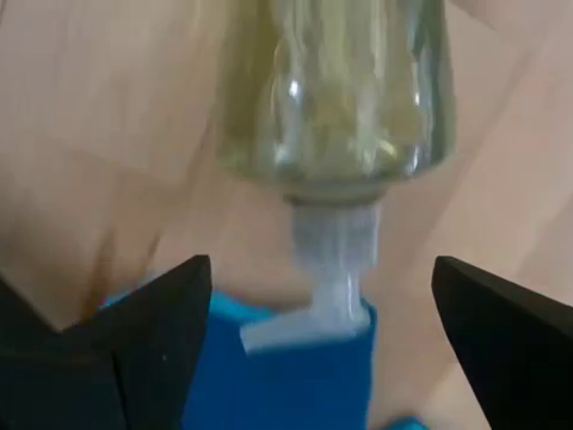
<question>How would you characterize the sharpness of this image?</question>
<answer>Blurry, with soft details</answer>
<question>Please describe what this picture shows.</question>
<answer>A clear bottle containing yellowish liquid, with a whitish pump top, lies between two dark gripper fingers above a light wooden surface, with a bright blue object beneath the pump.</answer>
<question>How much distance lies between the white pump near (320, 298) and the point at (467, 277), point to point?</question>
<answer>0.071 meters</answer>
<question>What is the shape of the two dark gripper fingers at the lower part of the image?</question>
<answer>They are angular and tapered, narrowing toward their blunt, rounded tips.</answer>
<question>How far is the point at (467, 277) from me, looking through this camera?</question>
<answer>0.089 meters</answer>
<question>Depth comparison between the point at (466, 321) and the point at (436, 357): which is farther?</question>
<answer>the point at (436, 357)</answer>
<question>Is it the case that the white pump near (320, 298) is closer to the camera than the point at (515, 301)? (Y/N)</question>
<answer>N</answer>
